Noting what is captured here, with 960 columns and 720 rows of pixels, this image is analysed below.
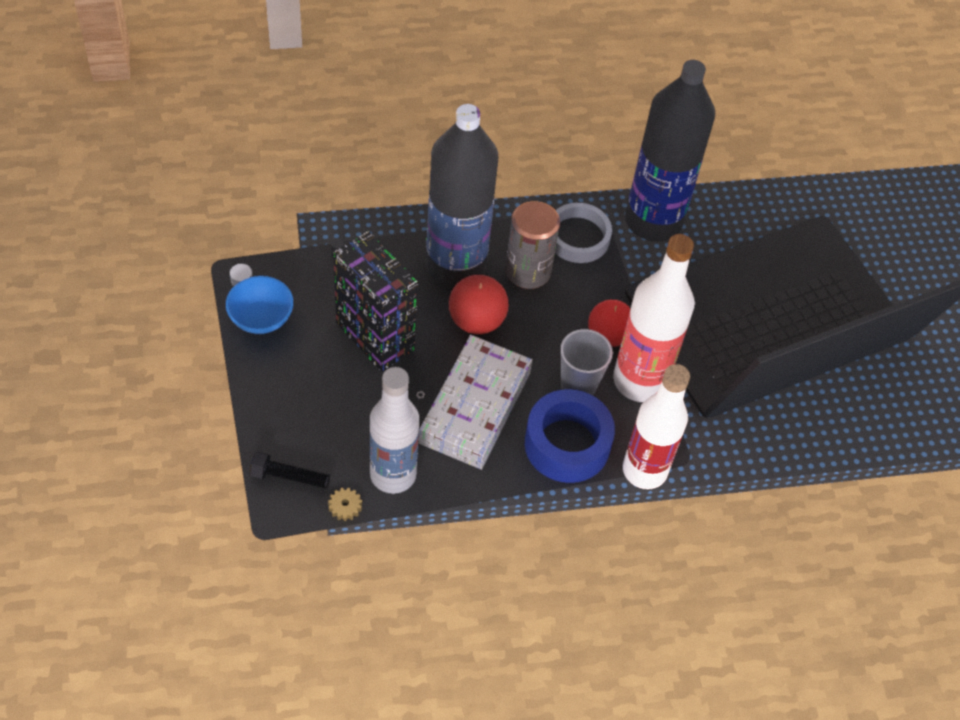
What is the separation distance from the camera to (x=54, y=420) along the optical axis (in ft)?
8.668

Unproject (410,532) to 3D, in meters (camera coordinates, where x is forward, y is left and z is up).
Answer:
(2.562, 0.127, -0.316)

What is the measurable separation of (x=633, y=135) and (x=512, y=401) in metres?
1.420

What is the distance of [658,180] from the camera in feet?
6.384

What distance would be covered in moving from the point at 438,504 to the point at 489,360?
0.697ft

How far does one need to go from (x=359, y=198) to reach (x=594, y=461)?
134.0cm

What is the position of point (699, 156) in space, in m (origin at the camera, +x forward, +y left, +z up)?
(1.916, -0.301, 0.279)

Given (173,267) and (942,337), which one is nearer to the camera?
(942,337)

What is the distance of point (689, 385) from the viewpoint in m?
1.906

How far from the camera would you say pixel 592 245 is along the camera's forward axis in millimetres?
2043

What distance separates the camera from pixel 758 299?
199.3 centimetres

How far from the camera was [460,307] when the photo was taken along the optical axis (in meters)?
1.894

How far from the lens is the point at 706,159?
310.4 cm

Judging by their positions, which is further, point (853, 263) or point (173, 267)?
point (173, 267)

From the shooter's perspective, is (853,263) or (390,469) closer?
(390,469)

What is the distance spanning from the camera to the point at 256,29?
3.234m

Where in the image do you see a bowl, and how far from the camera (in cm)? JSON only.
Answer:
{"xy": [259, 304], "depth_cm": 194.4}

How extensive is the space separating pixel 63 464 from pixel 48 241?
0.528 m
